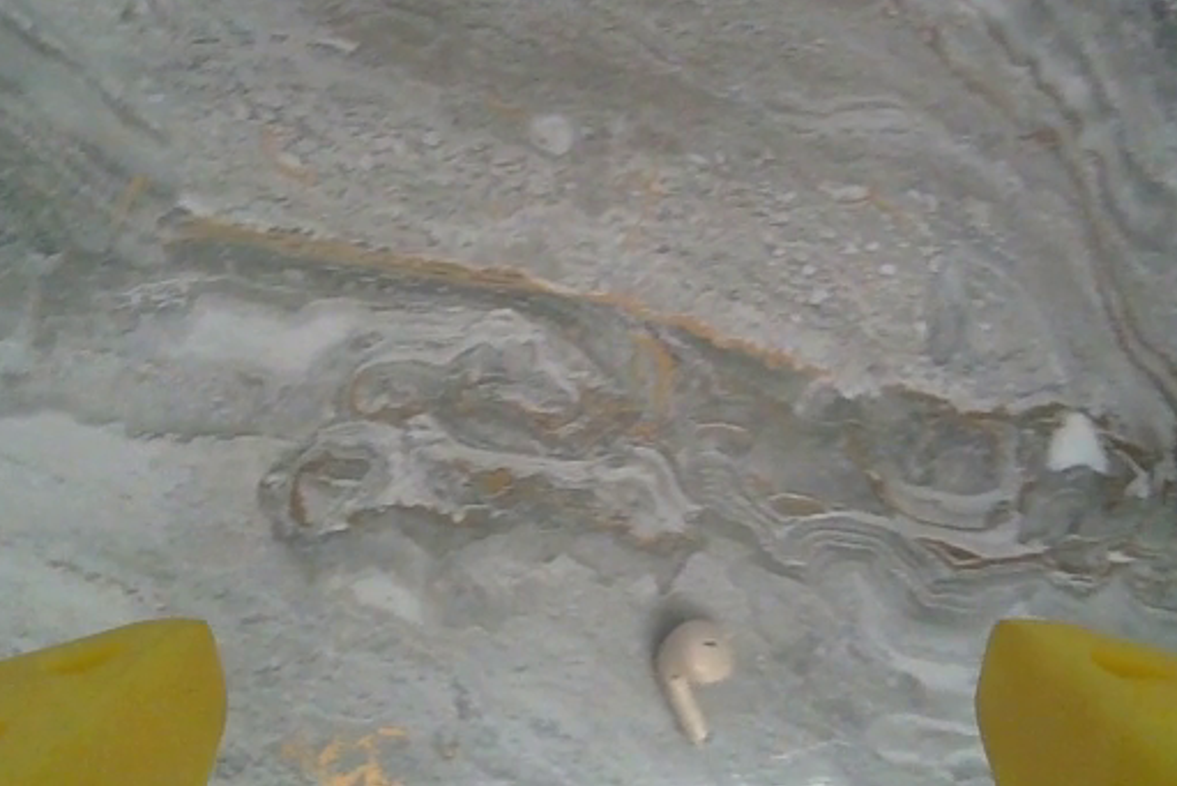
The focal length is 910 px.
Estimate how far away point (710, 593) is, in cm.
23.3
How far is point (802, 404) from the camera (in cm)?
24.2
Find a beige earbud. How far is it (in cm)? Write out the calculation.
Location: (696, 653)
Endpoints: (675, 716), (709, 621)
Apparent size = √((709 − 675)² + (716 − 621)²) = 101 px
Physical size ≈ 2.6 cm
Depth = focal length × physical size ÷ apparent size = 910 × 2.6 ÷ 101 = 23.4 cm
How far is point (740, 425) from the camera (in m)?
0.236
